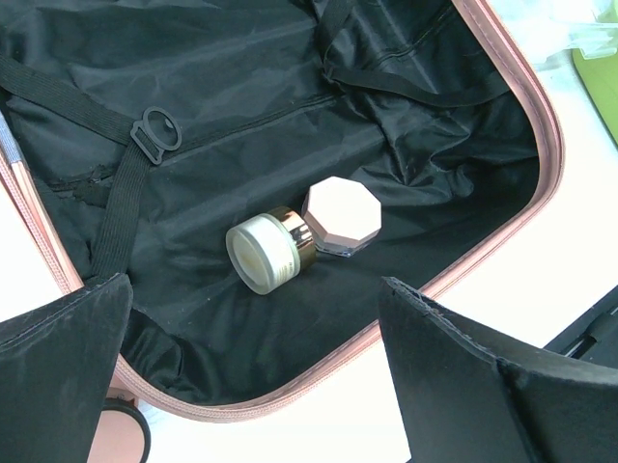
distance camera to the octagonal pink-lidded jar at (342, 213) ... 356 mm
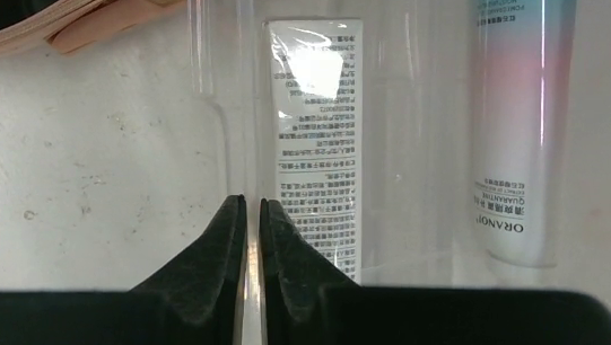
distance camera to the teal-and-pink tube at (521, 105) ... 205 mm
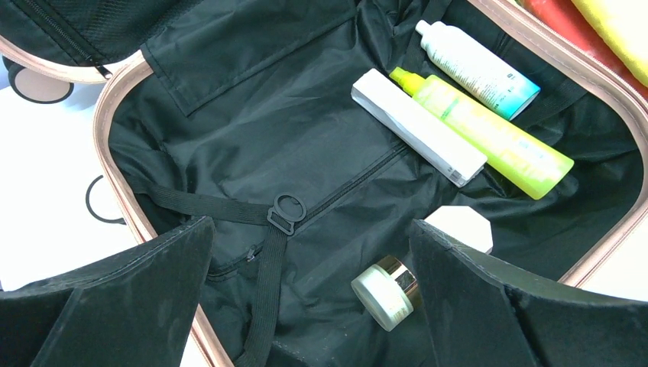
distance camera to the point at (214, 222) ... 358 mm
